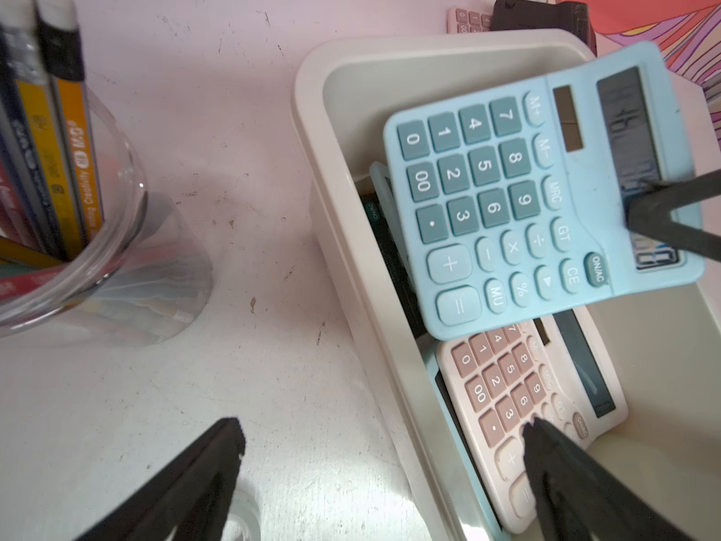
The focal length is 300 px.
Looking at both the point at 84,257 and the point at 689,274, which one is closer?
the point at 84,257

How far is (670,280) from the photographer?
154mm

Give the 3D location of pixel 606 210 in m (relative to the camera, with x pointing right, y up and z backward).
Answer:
(0.137, 0.031, -0.159)

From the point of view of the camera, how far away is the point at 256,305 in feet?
0.781

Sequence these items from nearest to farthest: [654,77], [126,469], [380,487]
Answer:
[654,77] → [126,469] → [380,487]

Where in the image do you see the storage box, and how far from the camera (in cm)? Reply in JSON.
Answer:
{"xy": [308, 116], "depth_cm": 12.5}

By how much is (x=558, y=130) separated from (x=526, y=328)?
0.422 feet

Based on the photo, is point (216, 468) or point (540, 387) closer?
point (216, 468)

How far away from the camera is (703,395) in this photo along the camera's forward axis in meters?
0.182

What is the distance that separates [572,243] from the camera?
0.159m

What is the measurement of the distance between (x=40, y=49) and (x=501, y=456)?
25.8cm

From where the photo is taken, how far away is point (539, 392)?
0.685 feet

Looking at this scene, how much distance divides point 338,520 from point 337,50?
276mm

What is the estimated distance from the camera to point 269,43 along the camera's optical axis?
0.290m

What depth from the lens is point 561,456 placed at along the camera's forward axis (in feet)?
0.243

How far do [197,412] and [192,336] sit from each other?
47mm

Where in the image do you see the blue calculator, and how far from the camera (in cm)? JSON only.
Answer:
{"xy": [530, 187], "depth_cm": 16.0}

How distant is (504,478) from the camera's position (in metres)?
0.185

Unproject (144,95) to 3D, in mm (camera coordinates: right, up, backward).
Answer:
(-169, 129, -247)
